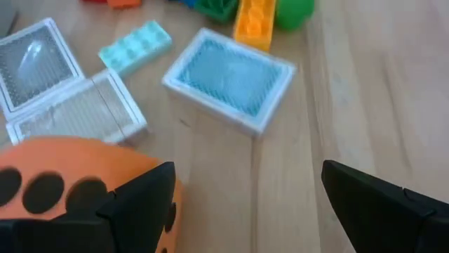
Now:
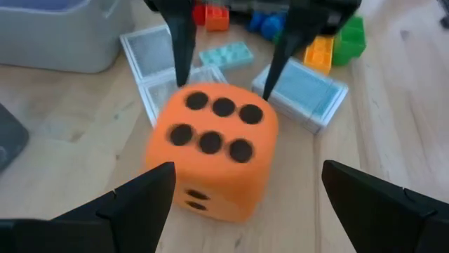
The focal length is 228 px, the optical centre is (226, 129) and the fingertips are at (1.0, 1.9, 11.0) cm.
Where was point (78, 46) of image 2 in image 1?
out of view
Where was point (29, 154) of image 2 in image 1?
out of view
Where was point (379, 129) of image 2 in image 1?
[342, 116]
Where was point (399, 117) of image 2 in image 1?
[369, 94]
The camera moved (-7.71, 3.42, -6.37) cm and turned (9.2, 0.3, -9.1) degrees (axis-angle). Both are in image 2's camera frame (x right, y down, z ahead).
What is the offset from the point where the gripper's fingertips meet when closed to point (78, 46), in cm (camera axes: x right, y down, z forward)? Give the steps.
In image 1: out of view, so can't triangulate
Depth ≈ 24.3 cm
Right of the camera ≈ -16.0 cm
Down from the camera ≈ -9.0 cm
Offset = (right, down, depth) − fingertips = (-16.0, -9.0, 24.3) − (1.0, 1.9, 11.0) = (-17.0, -10.9, 13.3) cm
Would closing now pinch that exact spot? no
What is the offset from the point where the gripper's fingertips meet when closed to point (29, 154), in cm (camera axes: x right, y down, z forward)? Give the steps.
In image 1: out of view, so can't triangulate
Depth ≈ 21.6 cm
Right of the camera ≈ -19.0 cm
Down from the camera ≈ 2.4 cm
Offset = (right, down, depth) − fingertips = (-19.0, 2.4, 21.6) − (1.0, 1.9, 11.0) = (-20.0, 0.5, 10.6) cm
Would closing now pinch that exact spot? no
